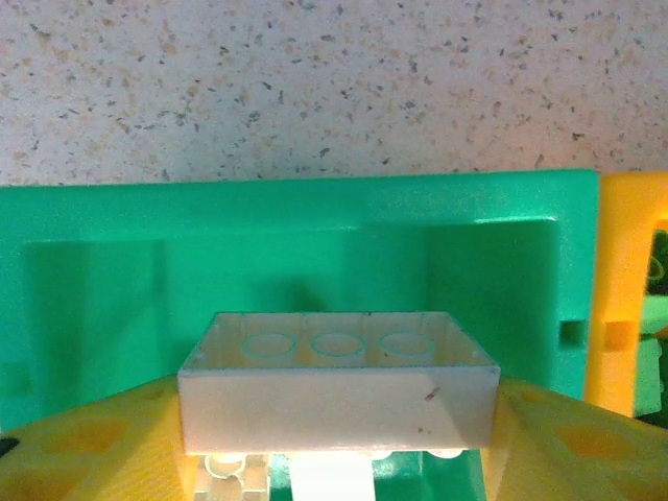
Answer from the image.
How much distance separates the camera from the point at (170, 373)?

15.0 cm.

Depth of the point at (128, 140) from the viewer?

I'd estimate 14.3 cm.

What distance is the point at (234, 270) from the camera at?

About 15.0 cm from the camera.

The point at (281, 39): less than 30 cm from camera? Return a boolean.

true

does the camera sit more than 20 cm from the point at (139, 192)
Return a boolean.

false

